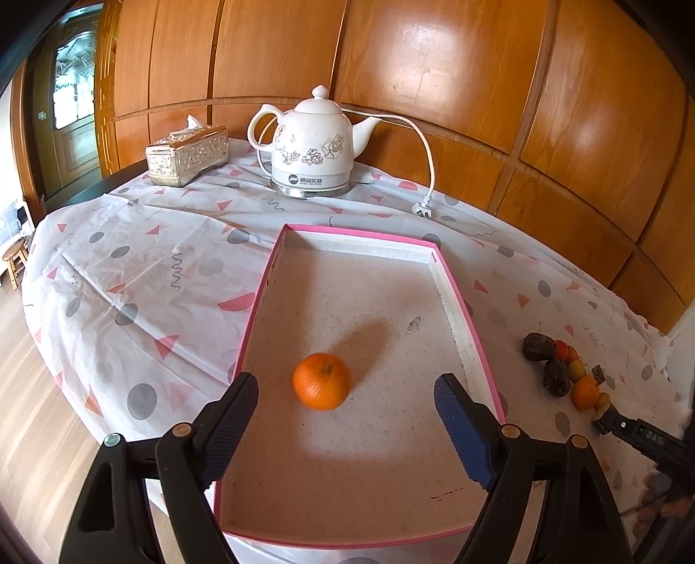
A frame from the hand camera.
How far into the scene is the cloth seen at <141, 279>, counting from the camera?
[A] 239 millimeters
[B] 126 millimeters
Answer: [A] 239 millimeters
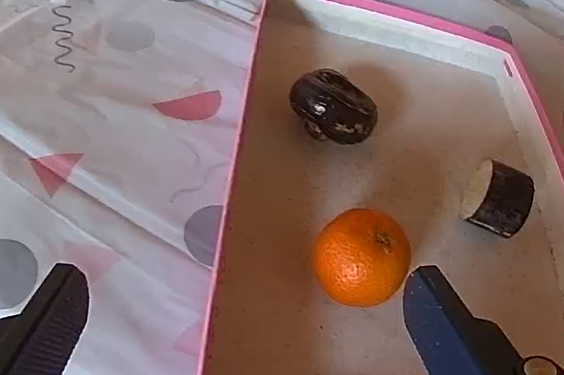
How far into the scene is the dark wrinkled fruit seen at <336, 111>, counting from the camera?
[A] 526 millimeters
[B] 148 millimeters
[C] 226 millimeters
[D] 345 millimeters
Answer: [C] 226 millimeters
